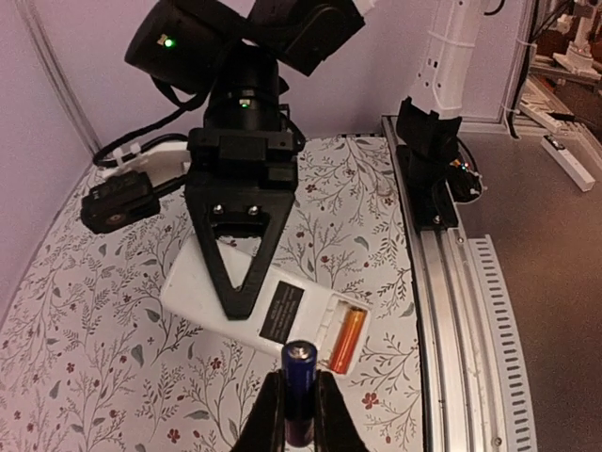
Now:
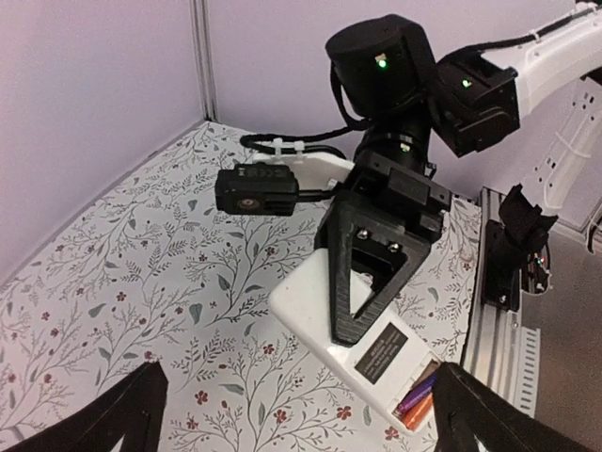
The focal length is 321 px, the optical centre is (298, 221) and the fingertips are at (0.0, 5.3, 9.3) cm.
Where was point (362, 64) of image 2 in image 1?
[154, 54]
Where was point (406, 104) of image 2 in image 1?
[219, 60]
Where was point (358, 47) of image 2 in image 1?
[140, 41]
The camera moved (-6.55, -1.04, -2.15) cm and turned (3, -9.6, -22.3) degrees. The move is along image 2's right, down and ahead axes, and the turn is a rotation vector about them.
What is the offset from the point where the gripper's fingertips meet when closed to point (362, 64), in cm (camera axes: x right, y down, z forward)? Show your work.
In image 1: (154, 54)
Lens distortion: too large to triangulate
Depth by eye ≈ 19.2 cm
Right of the camera ≈ 4.2 cm
Down from the camera ≈ -10.3 cm
Offset = (right, down, depth) - fingertips = (4.2, -10.3, 19.2) - (0.0, 5.3, 9.3) = (4.2, -15.6, 9.9) cm
If I closed now, would that point be between the fingertips? no
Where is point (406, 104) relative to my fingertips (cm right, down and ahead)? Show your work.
In image 1: (219, 60)
Lens distortion: too large to triangulate
Depth by eye ≈ 21.3 cm
Right of the camera ≈ 7.9 cm
Down from the camera ≈ -8.5 cm
Offset = (right, down, depth) - fingertips = (7.9, -8.5, 21.3) - (0.0, 5.3, 9.3) = (7.9, -13.8, 12.0) cm
If I closed now, would that point be between the fingertips? no
